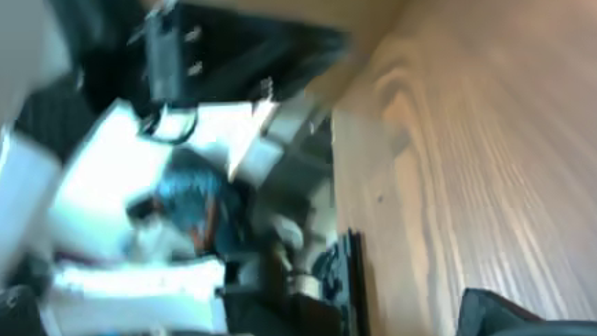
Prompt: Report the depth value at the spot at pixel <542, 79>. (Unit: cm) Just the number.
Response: 42.7

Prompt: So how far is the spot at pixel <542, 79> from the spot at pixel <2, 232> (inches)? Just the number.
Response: 20.4

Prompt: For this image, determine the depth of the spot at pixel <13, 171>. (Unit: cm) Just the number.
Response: 36.6

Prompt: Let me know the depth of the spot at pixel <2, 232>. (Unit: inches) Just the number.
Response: 15.4

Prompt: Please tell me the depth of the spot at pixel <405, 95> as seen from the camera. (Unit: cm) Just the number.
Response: 67.0

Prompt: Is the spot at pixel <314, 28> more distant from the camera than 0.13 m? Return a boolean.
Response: True

